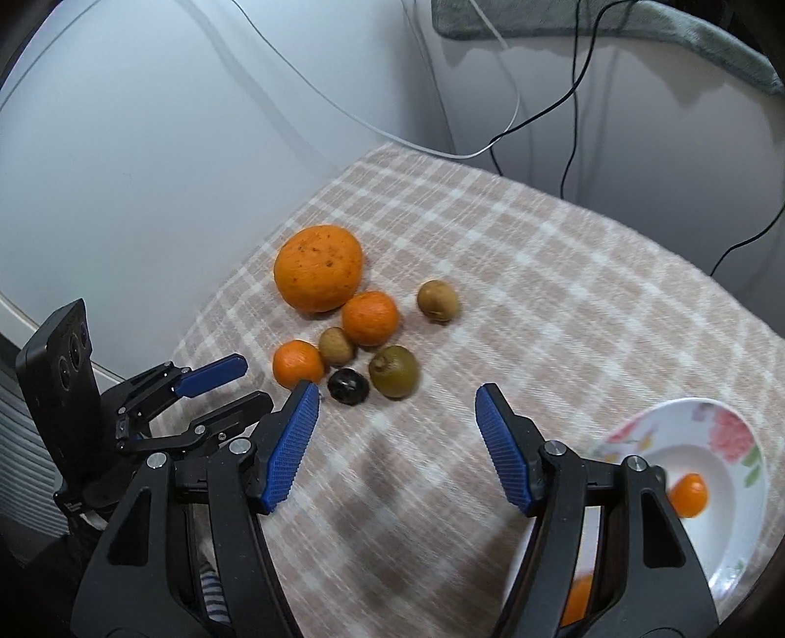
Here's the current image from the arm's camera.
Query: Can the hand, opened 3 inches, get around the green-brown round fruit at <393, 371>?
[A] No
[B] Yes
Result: B
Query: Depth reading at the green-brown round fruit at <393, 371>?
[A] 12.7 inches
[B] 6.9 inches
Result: B
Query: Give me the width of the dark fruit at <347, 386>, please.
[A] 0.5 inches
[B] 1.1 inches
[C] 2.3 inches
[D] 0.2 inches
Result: B
